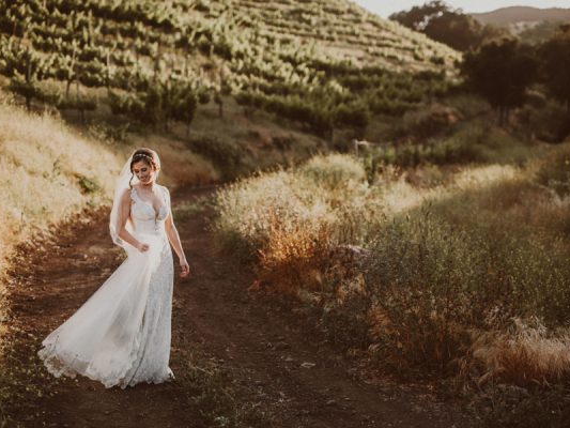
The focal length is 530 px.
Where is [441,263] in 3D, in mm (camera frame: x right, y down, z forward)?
(1820, 580, 6224)

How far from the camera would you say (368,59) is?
4532 centimetres

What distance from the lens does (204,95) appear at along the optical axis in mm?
26091

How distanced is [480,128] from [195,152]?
56.4 ft

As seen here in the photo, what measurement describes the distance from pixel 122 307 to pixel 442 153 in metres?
19.3

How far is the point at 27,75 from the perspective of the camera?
20712mm

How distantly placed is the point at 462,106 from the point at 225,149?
21398mm

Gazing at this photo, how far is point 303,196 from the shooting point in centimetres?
1102

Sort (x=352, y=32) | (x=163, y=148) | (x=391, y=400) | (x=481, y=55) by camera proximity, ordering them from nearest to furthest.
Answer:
(x=391, y=400)
(x=163, y=148)
(x=481, y=55)
(x=352, y=32)

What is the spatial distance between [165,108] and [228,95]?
8.70 meters

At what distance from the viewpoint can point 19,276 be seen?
765 cm

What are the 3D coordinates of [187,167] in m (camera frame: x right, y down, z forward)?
(-3.73, -1.78, 20.34)

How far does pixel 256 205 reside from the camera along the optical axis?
10197mm

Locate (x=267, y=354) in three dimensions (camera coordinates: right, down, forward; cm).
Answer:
(-20, 161, 608)

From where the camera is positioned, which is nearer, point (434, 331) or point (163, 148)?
point (434, 331)

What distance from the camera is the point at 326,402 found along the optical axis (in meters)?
4.98

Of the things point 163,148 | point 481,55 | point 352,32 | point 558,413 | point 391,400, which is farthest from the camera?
point 352,32

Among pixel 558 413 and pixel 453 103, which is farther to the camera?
pixel 453 103

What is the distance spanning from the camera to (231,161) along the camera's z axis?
74.8 ft

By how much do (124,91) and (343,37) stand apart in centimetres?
3064

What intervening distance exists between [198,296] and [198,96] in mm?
18954

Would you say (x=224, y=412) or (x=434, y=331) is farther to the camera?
(x=434, y=331)

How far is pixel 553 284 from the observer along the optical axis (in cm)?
658
